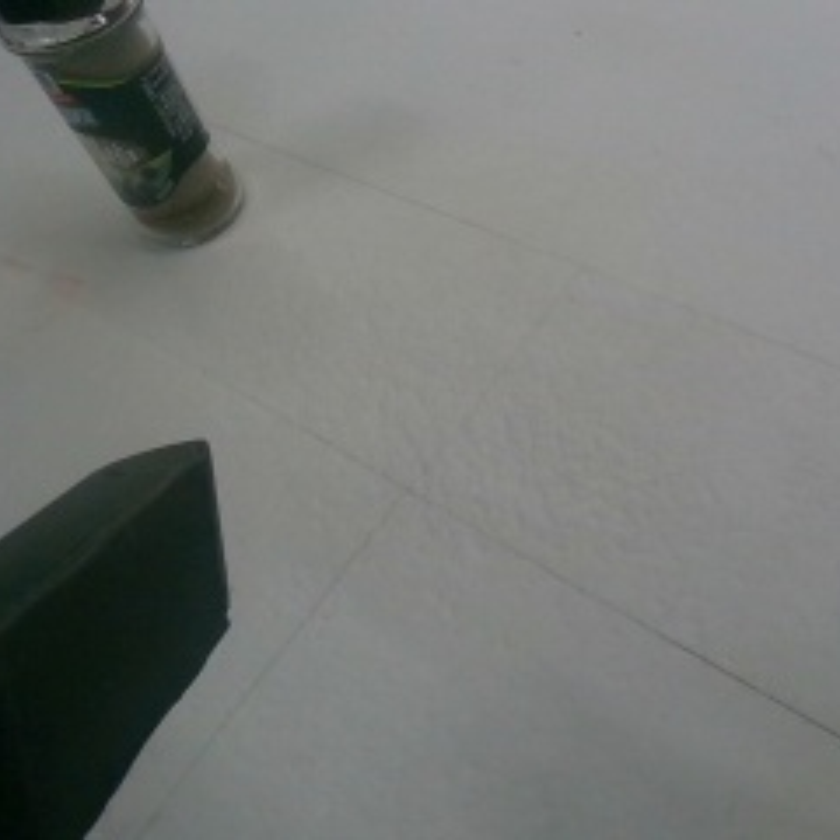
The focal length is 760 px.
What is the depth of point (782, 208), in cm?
25.0
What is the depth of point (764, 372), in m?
0.216
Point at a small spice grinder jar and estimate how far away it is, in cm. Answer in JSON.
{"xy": [89, 43], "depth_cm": 20.6}
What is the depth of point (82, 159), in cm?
30.5
